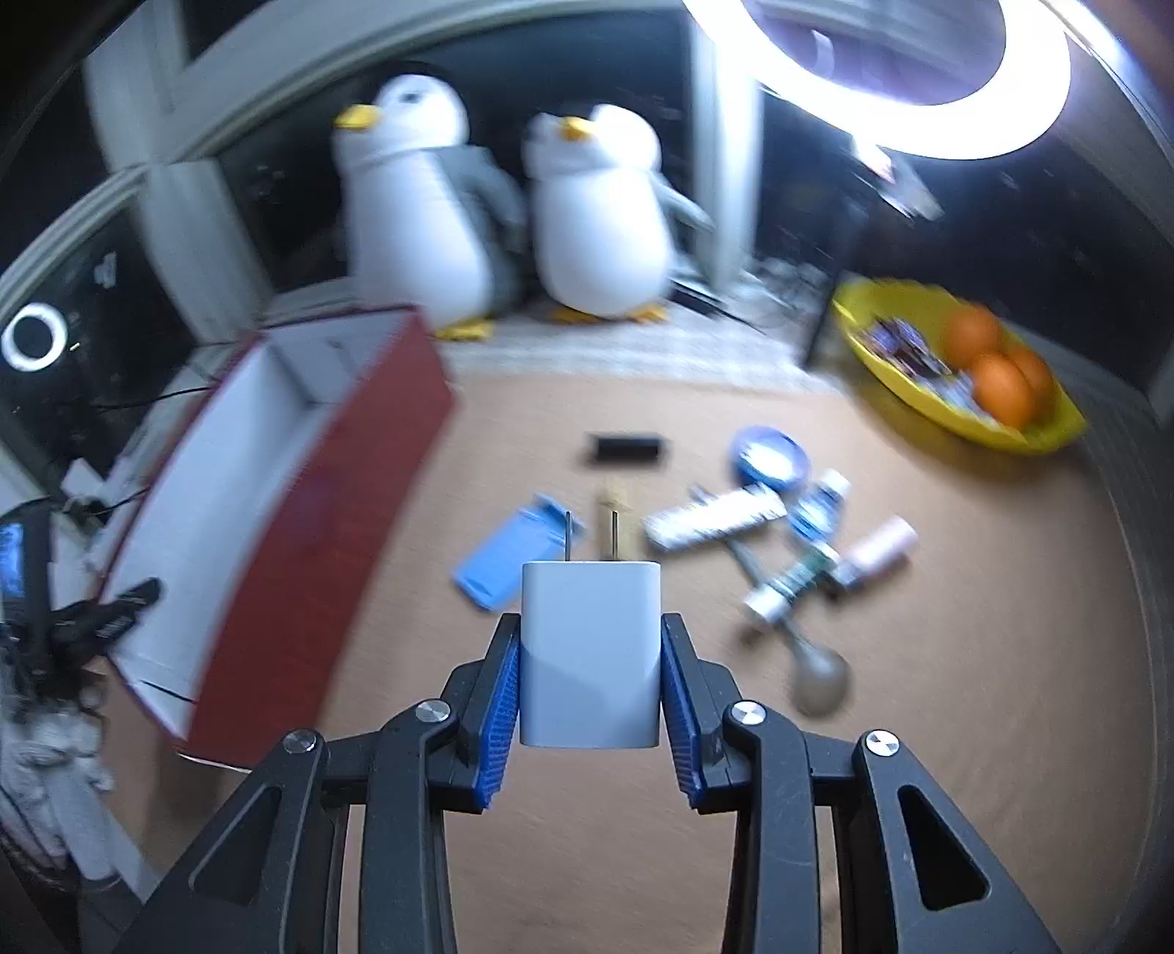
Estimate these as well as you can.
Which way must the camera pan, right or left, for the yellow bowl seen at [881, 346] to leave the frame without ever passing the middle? Left
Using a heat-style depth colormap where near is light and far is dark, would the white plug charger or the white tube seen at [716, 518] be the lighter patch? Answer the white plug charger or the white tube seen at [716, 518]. The white plug charger
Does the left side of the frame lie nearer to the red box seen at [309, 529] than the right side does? Yes
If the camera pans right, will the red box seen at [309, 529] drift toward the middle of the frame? No
